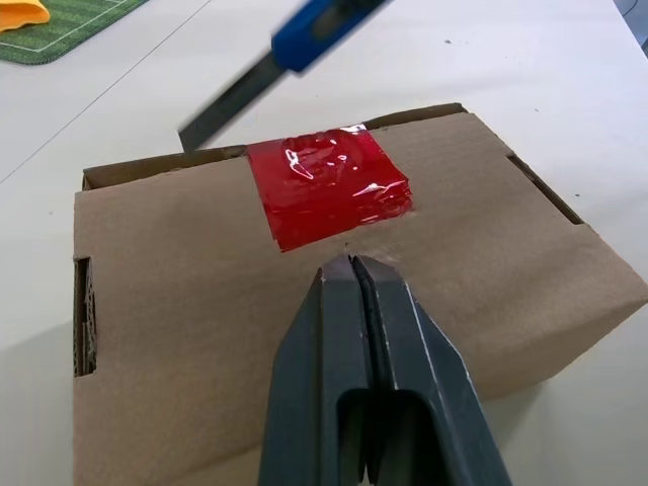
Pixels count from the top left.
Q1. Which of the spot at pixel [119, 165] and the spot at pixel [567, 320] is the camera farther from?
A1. The spot at pixel [119, 165], by depth.

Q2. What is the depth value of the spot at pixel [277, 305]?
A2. I'd say 103 millimeters.

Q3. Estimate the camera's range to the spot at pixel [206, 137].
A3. Maybe 133 millimeters.

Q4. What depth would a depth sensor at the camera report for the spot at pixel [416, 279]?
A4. About 111 millimeters from the camera.

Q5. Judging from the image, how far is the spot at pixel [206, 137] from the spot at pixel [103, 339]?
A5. ~71 millimeters

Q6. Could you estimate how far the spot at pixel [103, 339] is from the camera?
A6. Maybe 96 millimeters.

